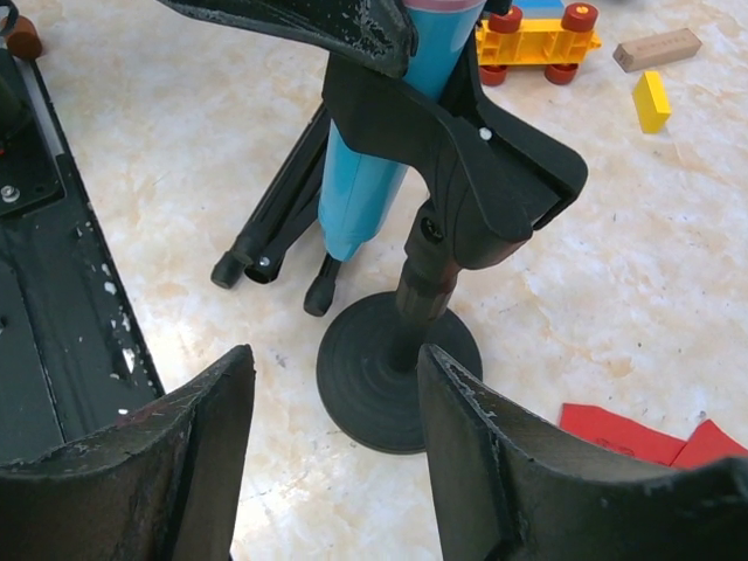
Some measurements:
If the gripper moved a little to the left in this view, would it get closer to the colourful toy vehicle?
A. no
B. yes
A
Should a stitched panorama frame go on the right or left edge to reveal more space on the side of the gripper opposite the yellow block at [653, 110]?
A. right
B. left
B
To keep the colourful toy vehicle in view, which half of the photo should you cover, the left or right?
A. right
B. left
B
